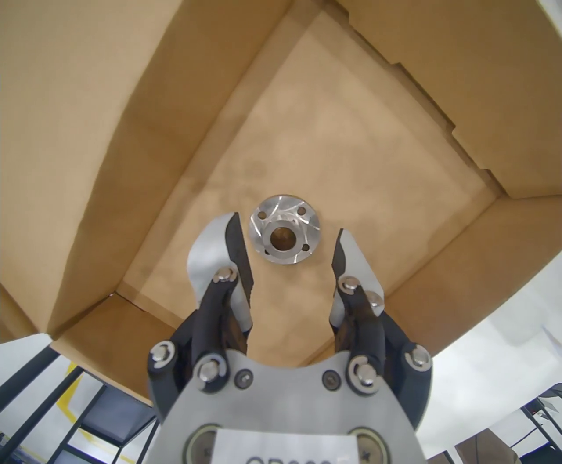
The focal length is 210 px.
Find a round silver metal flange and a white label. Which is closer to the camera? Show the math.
Round silver metal flange: at (284, 237), depth ~ 16.1 cm
White label: at (281, 448), depth ~ 4.7 cm
Comparison: 4.7 < 16.1
Closer to the camera: white label
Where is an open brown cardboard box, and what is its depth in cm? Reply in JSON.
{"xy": [351, 145], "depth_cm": 14.3}
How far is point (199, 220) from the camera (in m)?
0.164
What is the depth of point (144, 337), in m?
0.172
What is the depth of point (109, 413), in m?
1.229
